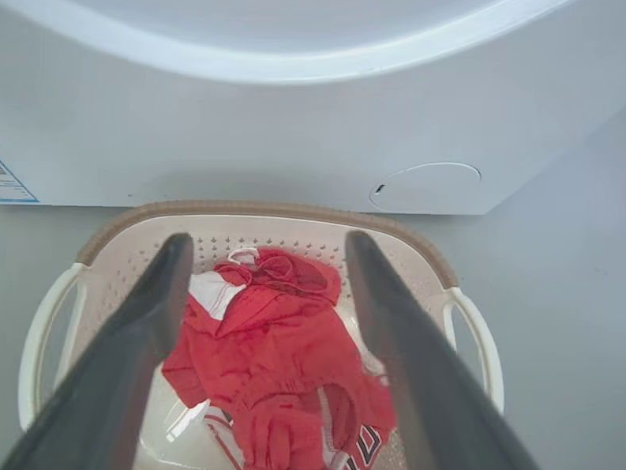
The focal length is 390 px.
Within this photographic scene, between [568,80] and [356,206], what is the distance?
0.766 feet

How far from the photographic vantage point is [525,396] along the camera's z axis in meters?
0.451

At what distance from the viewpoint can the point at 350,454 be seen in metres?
0.325

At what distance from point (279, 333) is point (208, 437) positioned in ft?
0.433

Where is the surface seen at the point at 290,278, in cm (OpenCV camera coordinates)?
(-2.3, 4.3, 38.6)

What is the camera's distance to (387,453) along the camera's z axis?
0.351m

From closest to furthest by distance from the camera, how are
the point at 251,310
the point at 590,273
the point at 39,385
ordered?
the point at 39,385
the point at 251,310
the point at 590,273

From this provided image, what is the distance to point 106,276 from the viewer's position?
30.9 cm

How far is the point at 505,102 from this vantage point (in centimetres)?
31.2

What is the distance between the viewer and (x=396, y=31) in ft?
0.870

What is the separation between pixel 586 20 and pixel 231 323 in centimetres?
34.6

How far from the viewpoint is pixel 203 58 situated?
26.3cm

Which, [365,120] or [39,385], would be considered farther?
[365,120]

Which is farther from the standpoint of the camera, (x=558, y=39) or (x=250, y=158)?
(x=250, y=158)

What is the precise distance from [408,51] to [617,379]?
0.464m

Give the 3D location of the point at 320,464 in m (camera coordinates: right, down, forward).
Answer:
(0.004, 0.162, 0.278)

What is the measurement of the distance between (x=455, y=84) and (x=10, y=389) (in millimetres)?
500

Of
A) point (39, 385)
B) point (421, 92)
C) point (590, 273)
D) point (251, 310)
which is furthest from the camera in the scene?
point (590, 273)

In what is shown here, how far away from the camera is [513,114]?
0.327 m

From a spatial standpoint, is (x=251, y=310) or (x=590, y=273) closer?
(x=251, y=310)

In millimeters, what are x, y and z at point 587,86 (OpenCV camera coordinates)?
(208, -113, 302)

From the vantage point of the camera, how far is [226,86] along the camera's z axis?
0.902 ft

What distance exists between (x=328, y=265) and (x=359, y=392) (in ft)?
0.386
